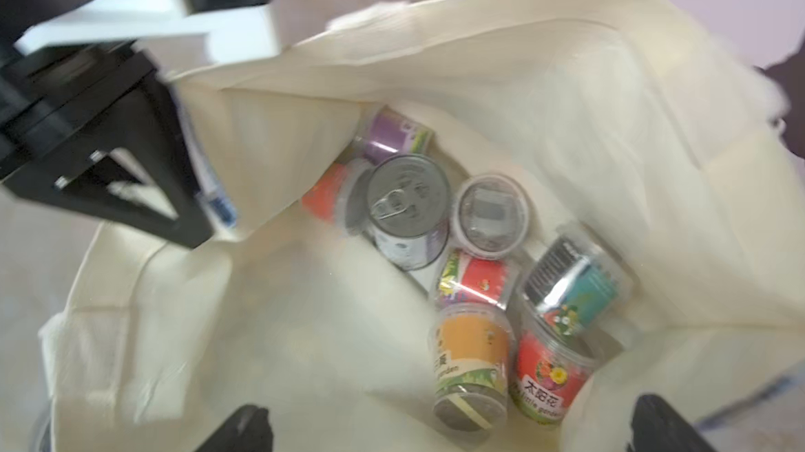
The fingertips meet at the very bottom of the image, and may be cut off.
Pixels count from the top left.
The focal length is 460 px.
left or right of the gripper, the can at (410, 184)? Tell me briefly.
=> Hmm, left.
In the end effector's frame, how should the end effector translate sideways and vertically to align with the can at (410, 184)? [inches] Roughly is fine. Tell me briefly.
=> You'd move 2 inches to the left and 4 inches down.
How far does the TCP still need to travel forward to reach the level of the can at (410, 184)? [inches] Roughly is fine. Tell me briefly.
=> Approx. 12 inches.
